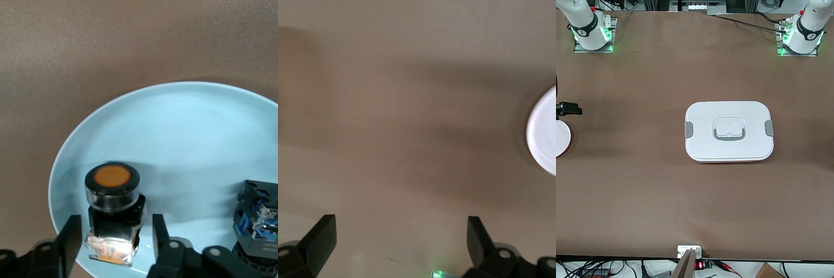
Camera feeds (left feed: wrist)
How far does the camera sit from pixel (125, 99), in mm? 123 mm
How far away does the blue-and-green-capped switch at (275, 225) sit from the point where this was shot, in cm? 13.4 cm
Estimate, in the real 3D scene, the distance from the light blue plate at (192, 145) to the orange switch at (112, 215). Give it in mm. 69 mm
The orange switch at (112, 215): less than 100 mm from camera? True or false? false
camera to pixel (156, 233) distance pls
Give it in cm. 13.3 cm
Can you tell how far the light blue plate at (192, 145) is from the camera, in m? 0.147 m
